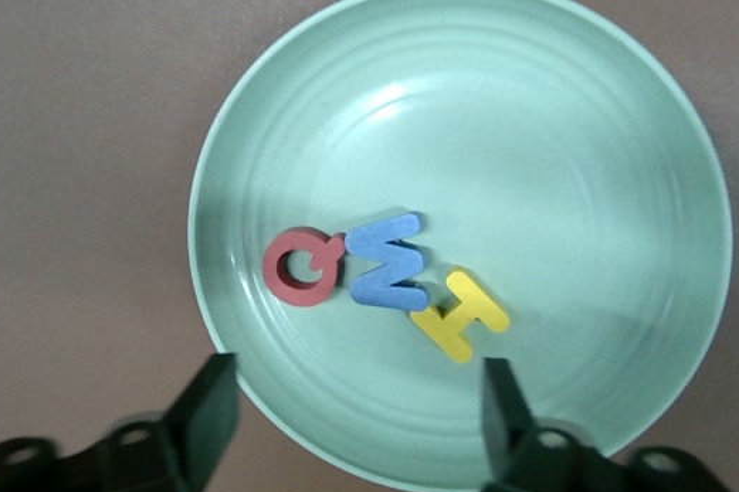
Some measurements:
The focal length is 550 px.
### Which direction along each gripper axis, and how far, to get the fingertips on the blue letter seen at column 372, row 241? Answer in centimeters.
right 0.1 centimeters, up 3.6 centimeters, forward 5.9 centimeters

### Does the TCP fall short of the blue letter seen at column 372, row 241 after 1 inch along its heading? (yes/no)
yes

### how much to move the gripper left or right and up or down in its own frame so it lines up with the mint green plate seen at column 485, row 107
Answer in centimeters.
right 4.6 centimeters, up 8.9 centimeters

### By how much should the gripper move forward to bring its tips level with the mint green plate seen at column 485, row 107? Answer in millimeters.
about 57 millimeters

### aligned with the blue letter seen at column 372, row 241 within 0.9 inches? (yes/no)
no

